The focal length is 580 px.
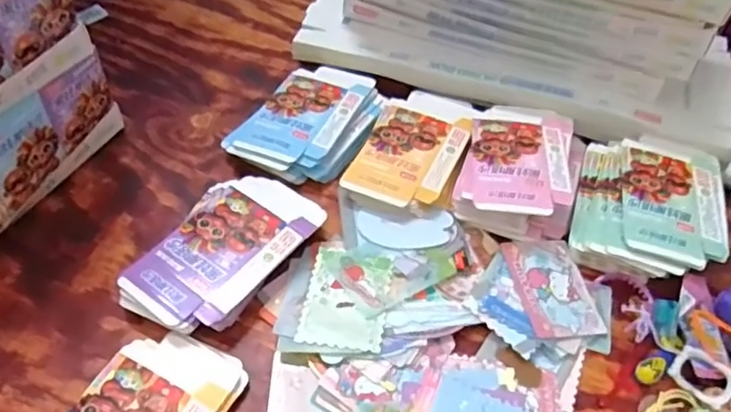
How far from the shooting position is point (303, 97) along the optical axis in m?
0.573

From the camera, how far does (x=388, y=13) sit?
1.978ft

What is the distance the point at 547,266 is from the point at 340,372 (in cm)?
19.5

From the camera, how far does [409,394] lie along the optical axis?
40.9 centimetres

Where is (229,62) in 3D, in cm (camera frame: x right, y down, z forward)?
(-15.0, -15.8, 64.1)

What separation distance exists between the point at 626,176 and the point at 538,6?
17.3 cm

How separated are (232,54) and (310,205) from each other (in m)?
0.253

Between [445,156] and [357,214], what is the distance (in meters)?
0.100

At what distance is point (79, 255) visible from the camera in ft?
1.565

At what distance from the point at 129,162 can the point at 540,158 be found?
375mm

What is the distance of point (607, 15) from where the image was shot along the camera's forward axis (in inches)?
20.13

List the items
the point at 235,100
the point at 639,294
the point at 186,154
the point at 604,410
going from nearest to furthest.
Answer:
1. the point at 604,410
2. the point at 639,294
3. the point at 186,154
4. the point at 235,100

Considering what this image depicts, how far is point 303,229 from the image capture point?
18.54 inches

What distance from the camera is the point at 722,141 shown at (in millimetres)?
555

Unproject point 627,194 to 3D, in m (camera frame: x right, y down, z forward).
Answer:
(0.225, -0.010, 0.502)

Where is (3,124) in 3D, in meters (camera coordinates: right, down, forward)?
(-0.271, -0.061, 0.436)

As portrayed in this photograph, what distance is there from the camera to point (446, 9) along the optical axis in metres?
0.568

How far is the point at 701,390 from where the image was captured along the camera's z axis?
431mm

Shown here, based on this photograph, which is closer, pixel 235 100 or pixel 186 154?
pixel 186 154

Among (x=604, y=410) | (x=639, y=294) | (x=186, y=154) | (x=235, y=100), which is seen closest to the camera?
(x=604, y=410)

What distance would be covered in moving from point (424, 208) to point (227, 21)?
353 millimetres

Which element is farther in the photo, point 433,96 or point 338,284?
point 433,96
